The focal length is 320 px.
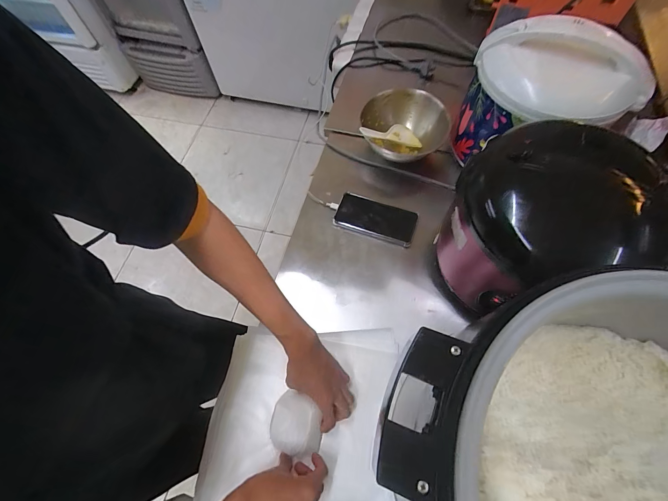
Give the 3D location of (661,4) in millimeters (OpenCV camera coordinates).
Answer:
(702, -527, 681)

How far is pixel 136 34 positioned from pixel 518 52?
218.7 centimetres

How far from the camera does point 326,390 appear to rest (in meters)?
0.45

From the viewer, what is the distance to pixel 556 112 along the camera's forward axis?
0.51m

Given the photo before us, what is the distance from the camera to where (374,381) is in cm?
53.7

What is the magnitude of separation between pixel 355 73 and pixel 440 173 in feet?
1.40

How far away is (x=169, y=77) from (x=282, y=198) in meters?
1.16

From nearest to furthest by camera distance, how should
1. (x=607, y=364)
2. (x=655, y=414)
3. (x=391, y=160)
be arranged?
(x=655, y=414) < (x=607, y=364) < (x=391, y=160)

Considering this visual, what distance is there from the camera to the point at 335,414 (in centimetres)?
47.7

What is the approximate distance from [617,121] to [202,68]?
2.05 metres

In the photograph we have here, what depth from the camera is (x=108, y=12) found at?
5.874 ft

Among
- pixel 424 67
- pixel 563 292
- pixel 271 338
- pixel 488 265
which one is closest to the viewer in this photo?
pixel 563 292

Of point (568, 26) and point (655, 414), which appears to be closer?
point (655, 414)

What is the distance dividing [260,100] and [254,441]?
1.91 metres

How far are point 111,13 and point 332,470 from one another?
8.105 ft

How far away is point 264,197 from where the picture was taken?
1712 millimetres

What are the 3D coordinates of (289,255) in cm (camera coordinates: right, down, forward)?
(-9.0, 1.0, 63.4)

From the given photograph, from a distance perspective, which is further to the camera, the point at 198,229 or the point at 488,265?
the point at 488,265

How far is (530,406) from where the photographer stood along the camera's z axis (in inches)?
13.40

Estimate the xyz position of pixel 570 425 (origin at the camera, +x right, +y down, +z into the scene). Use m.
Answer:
(0.245, 0.181, 0.329)

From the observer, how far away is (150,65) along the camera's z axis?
6.446 ft

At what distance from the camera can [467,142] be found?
25.23 inches

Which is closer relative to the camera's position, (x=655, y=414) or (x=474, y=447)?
(x=474, y=447)
